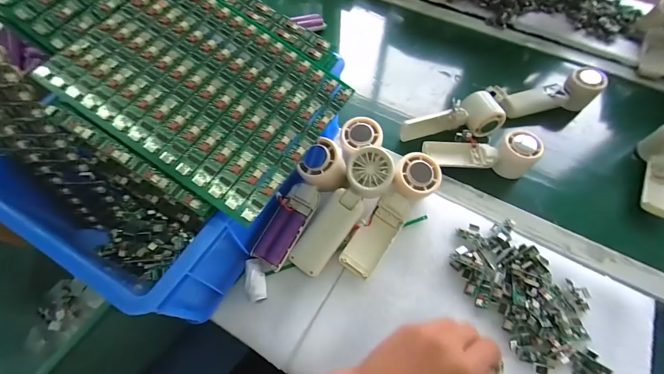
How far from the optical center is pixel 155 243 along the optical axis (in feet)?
1.063

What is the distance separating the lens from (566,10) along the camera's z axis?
0.689 meters

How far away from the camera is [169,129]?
0.248 metres

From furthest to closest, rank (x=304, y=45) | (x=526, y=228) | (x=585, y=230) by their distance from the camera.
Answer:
(x=585, y=230)
(x=526, y=228)
(x=304, y=45)

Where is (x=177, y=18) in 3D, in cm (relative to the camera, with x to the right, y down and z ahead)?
(-14.5, -15.9, 28.4)

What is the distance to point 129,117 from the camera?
0.807 feet

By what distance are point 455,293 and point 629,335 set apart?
0.188 m

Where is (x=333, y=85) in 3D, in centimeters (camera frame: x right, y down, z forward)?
(0.1, -9.6, 28.6)

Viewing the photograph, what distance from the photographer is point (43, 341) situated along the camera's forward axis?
2.651ft

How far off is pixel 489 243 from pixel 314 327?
0.776 ft

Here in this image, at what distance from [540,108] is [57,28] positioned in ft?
2.200

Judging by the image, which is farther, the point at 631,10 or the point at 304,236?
the point at 631,10

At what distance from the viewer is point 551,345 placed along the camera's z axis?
317mm

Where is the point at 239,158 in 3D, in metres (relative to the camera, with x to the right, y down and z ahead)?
(-0.077, -0.024, 0.250)

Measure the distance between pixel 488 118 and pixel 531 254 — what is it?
0.754 feet

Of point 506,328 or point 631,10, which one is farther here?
point 631,10

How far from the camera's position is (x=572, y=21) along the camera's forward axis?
68.0 cm

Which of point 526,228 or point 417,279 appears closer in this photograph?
point 417,279

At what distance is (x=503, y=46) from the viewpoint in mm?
711

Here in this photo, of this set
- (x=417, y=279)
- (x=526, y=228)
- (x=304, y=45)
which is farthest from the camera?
(x=526, y=228)

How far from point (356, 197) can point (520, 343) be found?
0.233m

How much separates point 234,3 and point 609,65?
2.502 ft

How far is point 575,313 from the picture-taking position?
0.340 m
